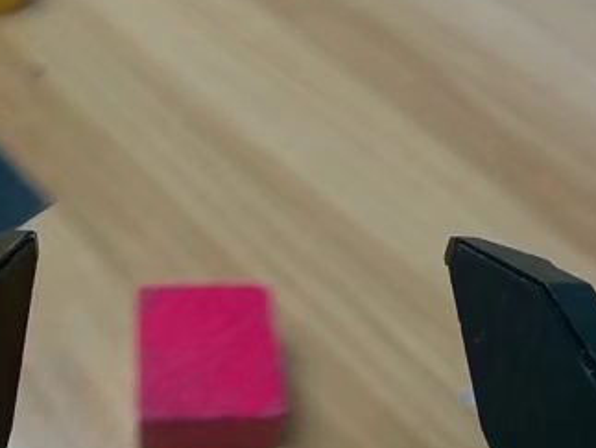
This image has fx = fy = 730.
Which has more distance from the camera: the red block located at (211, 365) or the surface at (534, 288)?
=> The red block located at (211, 365), by depth.
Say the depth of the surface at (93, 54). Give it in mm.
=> Estimated at 305 mm.
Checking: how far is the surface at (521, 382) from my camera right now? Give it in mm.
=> Approximately 109 mm.
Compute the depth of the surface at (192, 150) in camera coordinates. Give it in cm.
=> The surface at (192, 150) sits about 28.4 cm away.
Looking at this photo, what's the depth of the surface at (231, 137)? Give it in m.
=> Depth: 0.291 m.
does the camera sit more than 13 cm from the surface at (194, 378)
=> Yep.
